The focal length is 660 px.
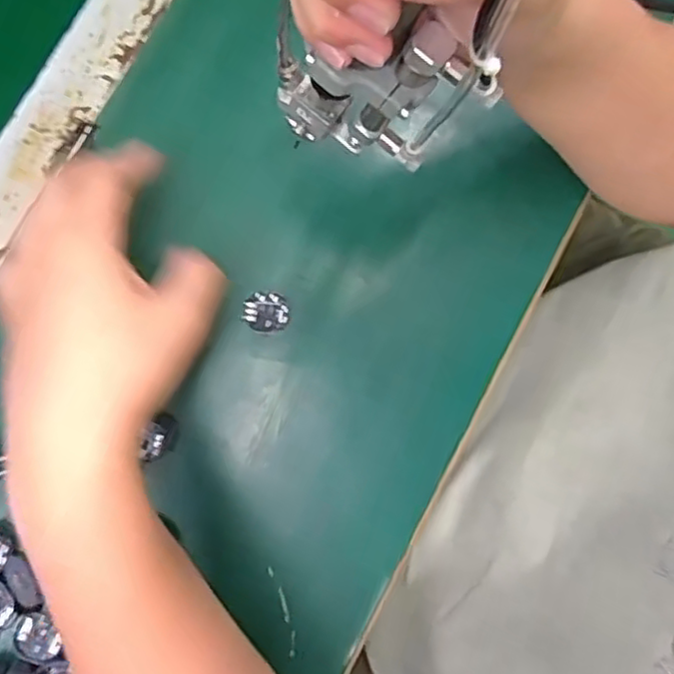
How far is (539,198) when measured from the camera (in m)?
0.421

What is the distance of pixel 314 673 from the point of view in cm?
39.7

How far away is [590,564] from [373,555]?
122 mm

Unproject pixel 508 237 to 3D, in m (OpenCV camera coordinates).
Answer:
(0.108, -0.068, 0.434)

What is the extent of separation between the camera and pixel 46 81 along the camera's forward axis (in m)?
0.397

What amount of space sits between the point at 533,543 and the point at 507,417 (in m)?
0.093

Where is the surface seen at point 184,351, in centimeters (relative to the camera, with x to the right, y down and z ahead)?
(-7.1, 0.5, 29.9)

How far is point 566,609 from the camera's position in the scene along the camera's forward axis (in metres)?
0.340

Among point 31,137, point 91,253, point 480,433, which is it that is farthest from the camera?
point 480,433

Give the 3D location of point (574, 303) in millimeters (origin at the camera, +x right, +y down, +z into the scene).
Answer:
(149, -26, 444)

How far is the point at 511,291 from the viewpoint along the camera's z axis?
0.440 meters

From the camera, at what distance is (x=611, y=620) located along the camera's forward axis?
314 millimetres

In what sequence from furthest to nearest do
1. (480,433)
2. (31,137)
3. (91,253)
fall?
1. (480,433)
2. (31,137)
3. (91,253)

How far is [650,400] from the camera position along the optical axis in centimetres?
36.7

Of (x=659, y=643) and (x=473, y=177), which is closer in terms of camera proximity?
(x=659, y=643)

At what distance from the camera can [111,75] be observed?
15.69 inches

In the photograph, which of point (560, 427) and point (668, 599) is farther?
point (560, 427)

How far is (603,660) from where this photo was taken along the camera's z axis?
302mm

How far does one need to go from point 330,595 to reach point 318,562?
0.060 ft

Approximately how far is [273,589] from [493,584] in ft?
0.399

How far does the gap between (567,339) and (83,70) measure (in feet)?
1.169

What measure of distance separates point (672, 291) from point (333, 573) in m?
0.247

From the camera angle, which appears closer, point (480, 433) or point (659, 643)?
point (659, 643)
